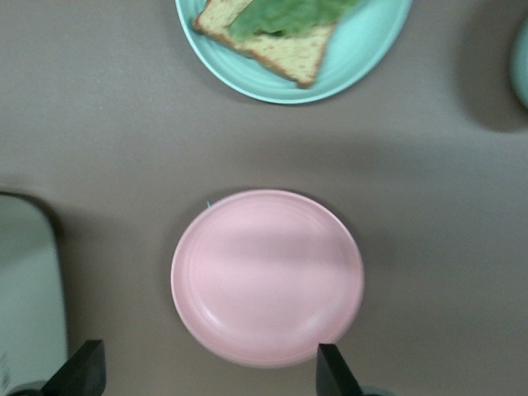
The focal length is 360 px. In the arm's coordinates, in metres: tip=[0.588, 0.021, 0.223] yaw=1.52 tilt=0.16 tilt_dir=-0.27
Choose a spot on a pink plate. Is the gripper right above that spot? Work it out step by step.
Pink plate: pixel (266, 268)
Where the gripper would land: (231, 233)
Offset right in the image ≈ 0.038 m
Offset up in the image ≈ -0.040 m
Image right, in the arm's axes = (cos(yaw), sin(yaw)) = (cos(1.52), sin(1.52)) = (0.051, 0.999)
Image up, in the arm's axes = (-sin(yaw), cos(yaw)) = (-0.999, 0.051)
Move = offset right × image right + offset up × image up = 0.038 × (0.051, 0.999) + (-0.040) × (-0.999, 0.051) = (0.042, 0.036) m
New position = tip + move = (0.588, 0.021) + (0.042, 0.036) = (0.630, 0.057) m
Length of the move = √(0.042² + 0.036²) = 0.055 m
Lined up (within 0.02 m)? 0.055 ≥ 0.02, so no
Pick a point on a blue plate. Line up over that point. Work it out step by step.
Blue plate: pixel (366, 32)
Where the gripper would land: (231, 233)
Offset right in the image ≈ 0.124 m
Offset up in the image ≈ 0.189 m
Image right, in the arm's axes = (cos(yaw), sin(yaw)) = (cos(1.52), sin(1.52)) = (0.051, 0.999)
Image up, in the arm's axes = (-sin(yaw), cos(yaw)) = (-0.999, 0.051)
Move = offset right × image right + offset up × image up = 0.124 × (0.051, 0.999) + 0.189 × (-0.999, 0.051) = (-0.182, 0.134) m
New position = tip + move = (0.588, 0.021) + (-0.182, 0.134) = (0.406, 0.155) m
Length of the move = √((-0.182)² + 0.134²) = 0.226 m
Lined up to begin with (within 0.02 m)? 0.226 ≥ 0.02, so no
